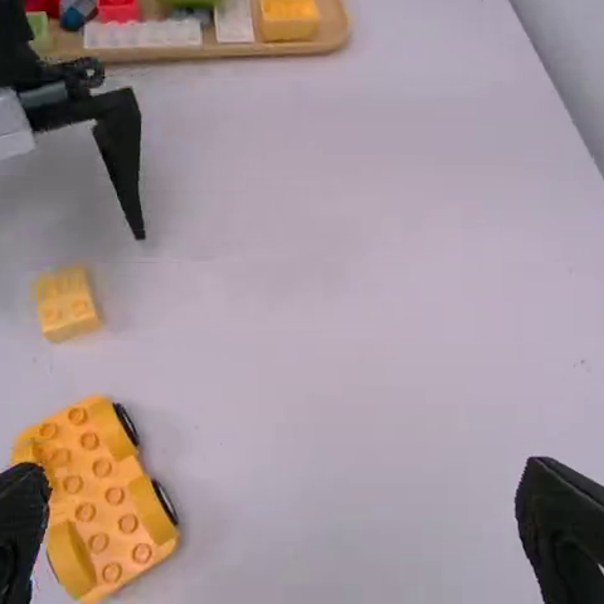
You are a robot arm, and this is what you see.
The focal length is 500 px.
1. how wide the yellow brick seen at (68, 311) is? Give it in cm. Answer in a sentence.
The span of the yellow brick seen at (68, 311) from edge to edge is 3.3 cm.
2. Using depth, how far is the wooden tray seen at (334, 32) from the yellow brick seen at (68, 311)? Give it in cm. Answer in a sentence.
distance from the wooden tray seen at (334, 32) to the yellow brick seen at (68, 311) is roughly 34.1 cm
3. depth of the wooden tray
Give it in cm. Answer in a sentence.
In camera coordinates, the wooden tray has a depth of 44.5 cm.
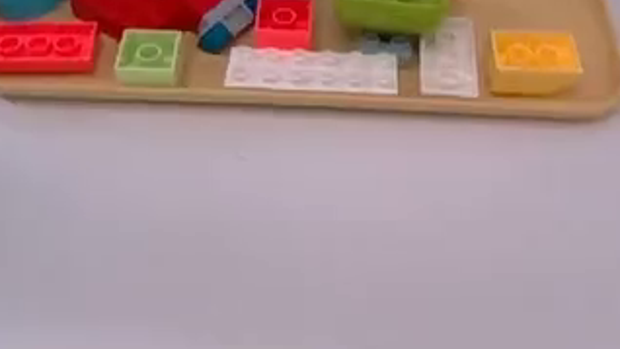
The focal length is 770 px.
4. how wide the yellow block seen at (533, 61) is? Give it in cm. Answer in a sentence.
The span of the yellow block seen at (533, 61) from edge to edge is 5.2 cm.
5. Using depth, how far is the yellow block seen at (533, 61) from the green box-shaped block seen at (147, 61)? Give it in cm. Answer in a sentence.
distance from the yellow block seen at (533, 61) to the green box-shaped block seen at (147, 61) is roughly 21.4 cm
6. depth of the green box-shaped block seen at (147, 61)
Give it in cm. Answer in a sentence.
In camera coordinates, the green box-shaped block seen at (147, 61) has a depth of 41.2 cm.
